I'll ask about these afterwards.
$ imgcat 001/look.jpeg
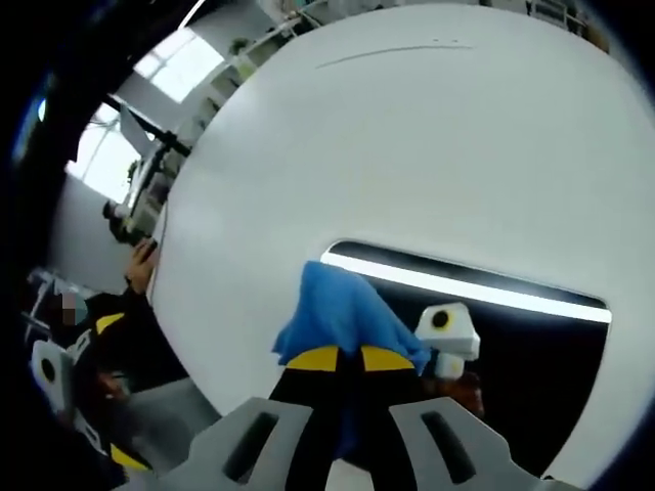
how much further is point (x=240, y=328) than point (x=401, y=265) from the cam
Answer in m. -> about 0.054 m
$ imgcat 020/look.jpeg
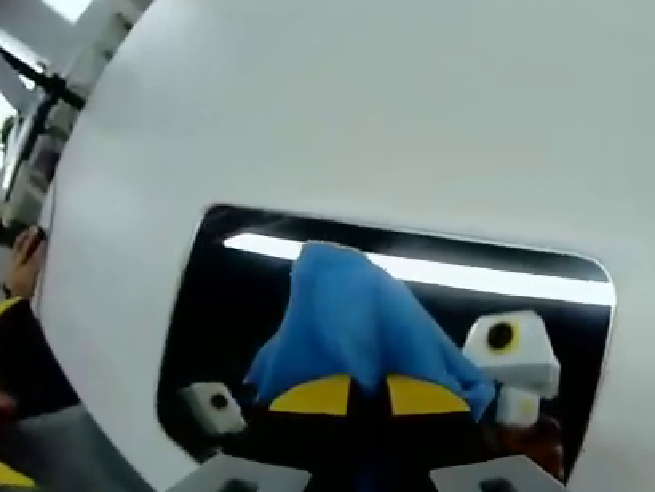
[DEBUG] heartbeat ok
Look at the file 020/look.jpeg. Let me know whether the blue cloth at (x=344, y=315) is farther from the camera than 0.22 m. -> no
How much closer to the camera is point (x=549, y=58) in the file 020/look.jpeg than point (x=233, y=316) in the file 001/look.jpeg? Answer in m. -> 0.063 m
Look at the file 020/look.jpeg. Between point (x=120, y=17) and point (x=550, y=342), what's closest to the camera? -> point (x=550, y=342)
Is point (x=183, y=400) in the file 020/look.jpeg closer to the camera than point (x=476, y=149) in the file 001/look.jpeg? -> no
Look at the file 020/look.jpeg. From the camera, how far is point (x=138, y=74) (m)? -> about 0.420 m
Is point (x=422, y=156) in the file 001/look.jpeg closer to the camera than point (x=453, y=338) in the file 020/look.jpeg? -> no
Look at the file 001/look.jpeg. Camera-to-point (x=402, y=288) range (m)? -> about 0.130 m
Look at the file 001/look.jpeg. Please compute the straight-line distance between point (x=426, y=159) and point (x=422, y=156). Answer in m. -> about 0.005 m
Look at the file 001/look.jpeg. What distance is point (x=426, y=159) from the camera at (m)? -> about 0.156 m
